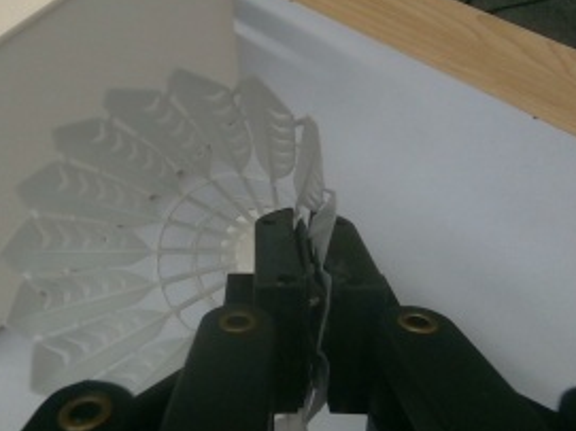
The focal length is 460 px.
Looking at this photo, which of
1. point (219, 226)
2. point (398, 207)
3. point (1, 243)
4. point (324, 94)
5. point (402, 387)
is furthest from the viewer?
point (324, 94)

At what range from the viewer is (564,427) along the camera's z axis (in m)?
0.058

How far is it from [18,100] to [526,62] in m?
0.344

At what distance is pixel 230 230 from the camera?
16.6cm

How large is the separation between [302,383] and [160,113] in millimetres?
100

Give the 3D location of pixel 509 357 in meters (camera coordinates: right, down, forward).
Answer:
(0.110, 0.071, 0.237)

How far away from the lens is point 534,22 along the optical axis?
1.243m

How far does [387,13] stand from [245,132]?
0.287m

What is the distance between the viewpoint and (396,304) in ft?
0.270

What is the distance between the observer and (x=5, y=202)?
0.612 feet

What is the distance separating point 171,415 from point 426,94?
30.4cm

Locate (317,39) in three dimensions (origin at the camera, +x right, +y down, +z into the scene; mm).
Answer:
(22, -131, 348)

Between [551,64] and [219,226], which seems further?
[551,64]

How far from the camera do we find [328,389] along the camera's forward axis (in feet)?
0.267

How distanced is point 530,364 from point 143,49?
0.237m

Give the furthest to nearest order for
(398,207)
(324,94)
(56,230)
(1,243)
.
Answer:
(324,94) → (398,207) → (1,243) → (56,230)

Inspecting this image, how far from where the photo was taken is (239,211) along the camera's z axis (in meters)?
0.167

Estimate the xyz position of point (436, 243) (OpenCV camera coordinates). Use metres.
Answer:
(0.083, 0.016, 0.267)

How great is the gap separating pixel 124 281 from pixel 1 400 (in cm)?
14.0

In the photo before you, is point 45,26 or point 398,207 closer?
point 45,26

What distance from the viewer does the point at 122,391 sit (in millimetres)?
59

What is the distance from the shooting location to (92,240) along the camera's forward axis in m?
0.153
